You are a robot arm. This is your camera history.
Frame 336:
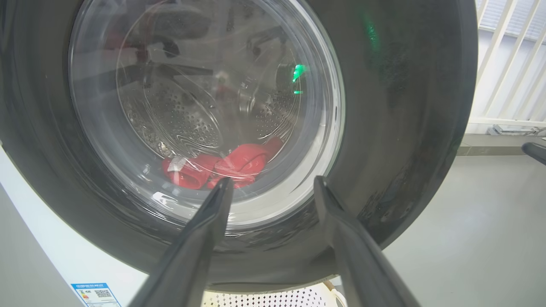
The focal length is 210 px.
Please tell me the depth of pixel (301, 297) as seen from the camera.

440 mm

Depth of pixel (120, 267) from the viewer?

364 mm

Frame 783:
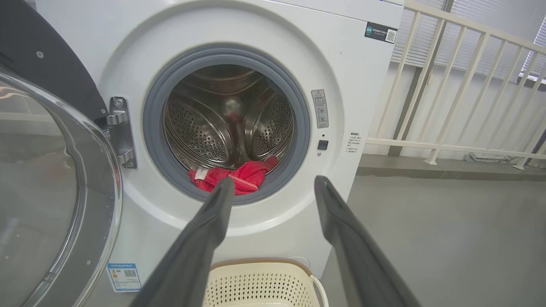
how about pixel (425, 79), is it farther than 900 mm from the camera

Yes

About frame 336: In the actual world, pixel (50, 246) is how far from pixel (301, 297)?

479 mm

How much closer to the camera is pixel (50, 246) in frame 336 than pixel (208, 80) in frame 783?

355 mm

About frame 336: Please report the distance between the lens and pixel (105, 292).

391 mm

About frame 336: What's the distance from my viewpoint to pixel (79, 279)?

367 mm

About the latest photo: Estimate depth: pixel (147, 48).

340 mm

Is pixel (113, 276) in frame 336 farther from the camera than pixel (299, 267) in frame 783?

No

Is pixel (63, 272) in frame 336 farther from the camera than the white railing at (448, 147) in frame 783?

No

